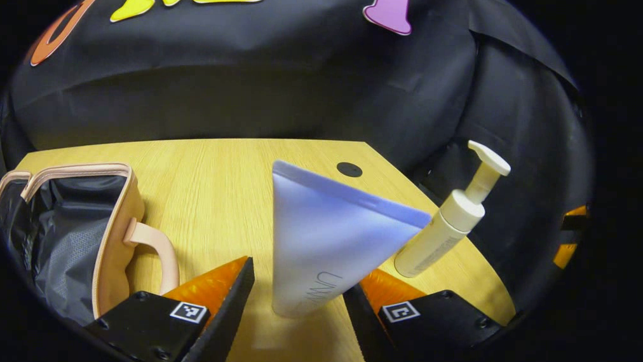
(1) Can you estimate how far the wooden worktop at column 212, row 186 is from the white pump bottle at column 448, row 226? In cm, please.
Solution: 28.6 cm
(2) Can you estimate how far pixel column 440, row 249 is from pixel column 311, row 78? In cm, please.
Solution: 37.4 cm
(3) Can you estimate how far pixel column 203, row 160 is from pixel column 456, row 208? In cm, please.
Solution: 34.8 cm
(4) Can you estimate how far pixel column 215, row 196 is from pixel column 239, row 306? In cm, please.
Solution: 18.3 cm
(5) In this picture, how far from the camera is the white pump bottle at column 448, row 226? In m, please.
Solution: 0.158 m
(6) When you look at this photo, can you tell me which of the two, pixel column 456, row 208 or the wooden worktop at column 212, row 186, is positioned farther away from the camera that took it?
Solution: the wooden worktop at column 212, row 186
